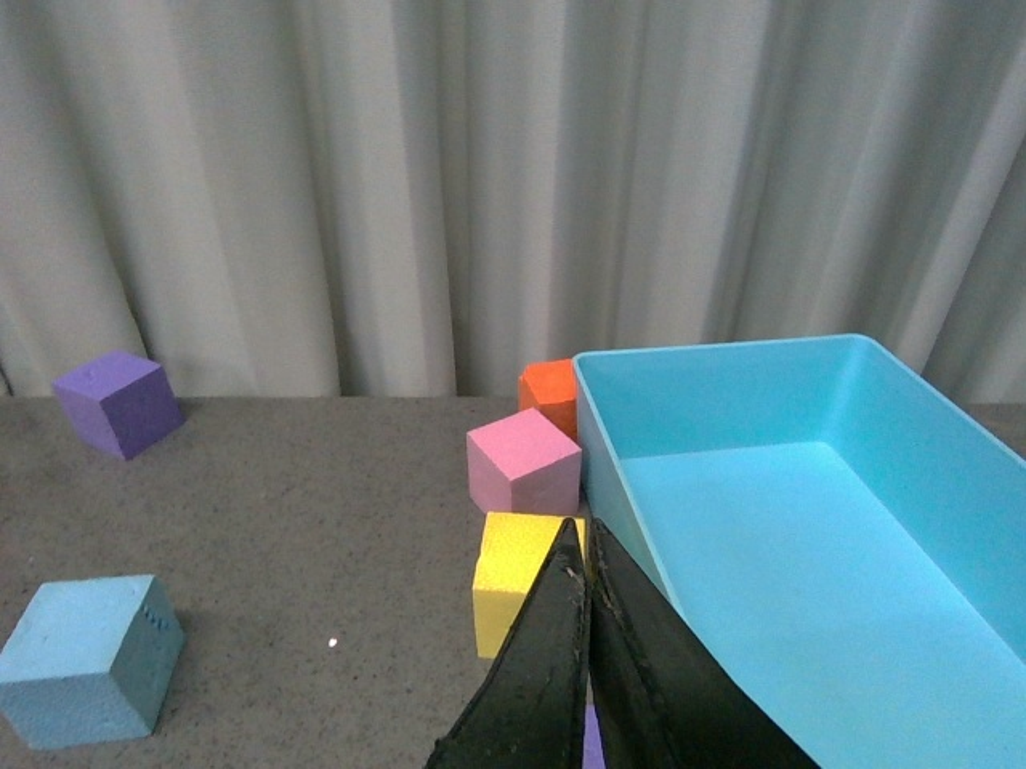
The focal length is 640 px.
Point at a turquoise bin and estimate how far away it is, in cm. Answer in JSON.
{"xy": [824, 516], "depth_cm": 46.8}
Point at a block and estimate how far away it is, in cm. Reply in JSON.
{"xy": [116, 399], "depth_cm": 50.4}
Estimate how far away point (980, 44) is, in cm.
47.5
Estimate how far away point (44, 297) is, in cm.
53.3
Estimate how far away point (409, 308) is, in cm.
56.8
